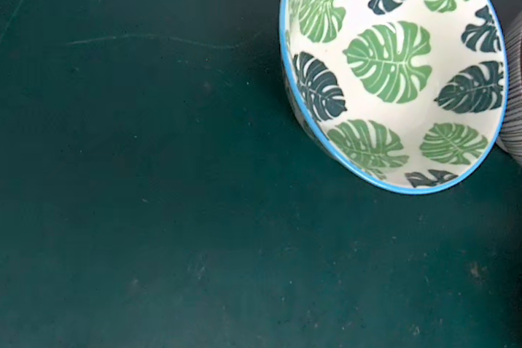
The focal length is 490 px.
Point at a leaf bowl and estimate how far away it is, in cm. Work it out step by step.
Location: (390, 25)
Opposite edges: (283, 57), (504, 48)
Size in the image = √((504 - 283)² + (57 - 48)²) = 221 px
Physical size ≈ 10.9 cm
Depth = focal length · physical size / size in the image = 490 · 10.9 / 221 = 24.2 cm
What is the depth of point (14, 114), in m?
0.208
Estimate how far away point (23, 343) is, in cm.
19.7
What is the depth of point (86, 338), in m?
0.205
